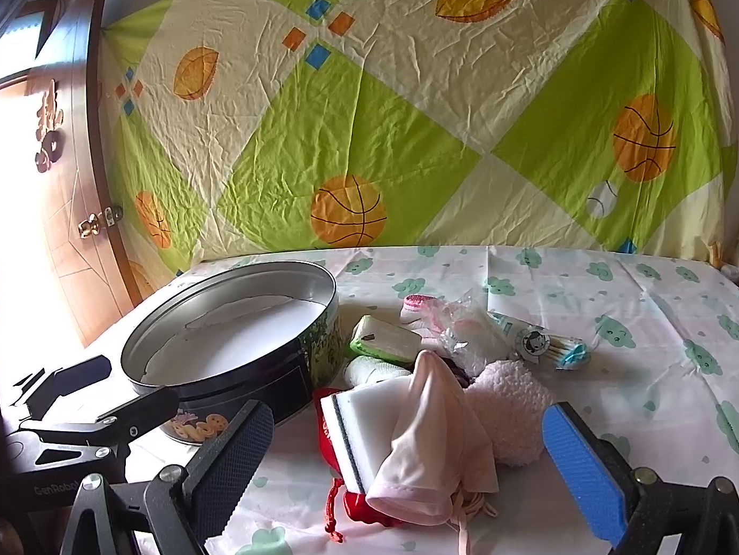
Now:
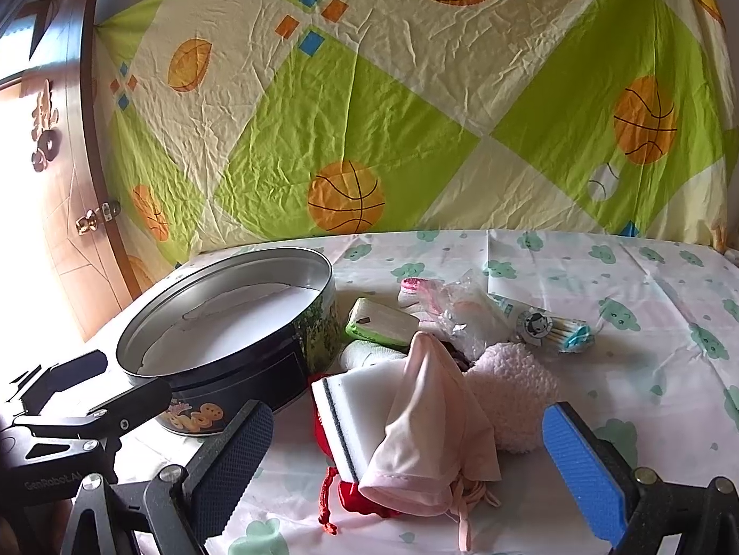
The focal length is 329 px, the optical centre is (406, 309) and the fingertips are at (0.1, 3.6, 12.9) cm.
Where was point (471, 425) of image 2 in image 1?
[470, 440]
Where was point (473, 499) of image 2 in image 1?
[472, 509]
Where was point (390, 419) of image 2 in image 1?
[396, 434]
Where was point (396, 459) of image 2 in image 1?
[402, 472]
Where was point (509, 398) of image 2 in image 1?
[507, 414]
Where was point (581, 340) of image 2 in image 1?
[578, 358]
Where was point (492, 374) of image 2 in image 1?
[492, 391]
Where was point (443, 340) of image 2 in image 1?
[444, 356]
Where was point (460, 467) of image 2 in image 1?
[460, 479]
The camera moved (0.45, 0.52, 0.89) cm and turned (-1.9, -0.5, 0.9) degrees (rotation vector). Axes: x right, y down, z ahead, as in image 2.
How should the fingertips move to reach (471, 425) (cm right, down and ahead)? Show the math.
Match in image 1: (470, 440)
Lens distortion: small
With the camera's turn undone = (470, 440) rotated by (1.9, 0.5, -0.9) degrees = (474, 427)
Disparity in x = 474 - 471 = 3 px, too small to triangulate
Estimated depth ≈ 18.0 cm
Right of the camera ≈ 3.7 cm
Down from the camera ≈ 6.8 cm
Offset = (right, down, depth) - fingertips = (3.7, 6.8, 18.0) - (0.1, 3.6, 12.9) = (3.6, 3.2, 5.1) cm
Between the fingers? no
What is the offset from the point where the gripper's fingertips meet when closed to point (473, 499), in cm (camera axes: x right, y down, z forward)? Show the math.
Match in image 1: (472, 509)
Lens distortion: too large to triangulate
Estimated depth ≈ 16.7 cm
Right of the camera ≈ 3.9 cm
Down from the camera ≈ 11.2 cm
Offset = (right, down, depth) - fingertips = (3.9, 11.2, 16.7) - (0.1, 3.6, 12.9) = (3.8, 7.6, 3.8) cm
Between the fingers? no
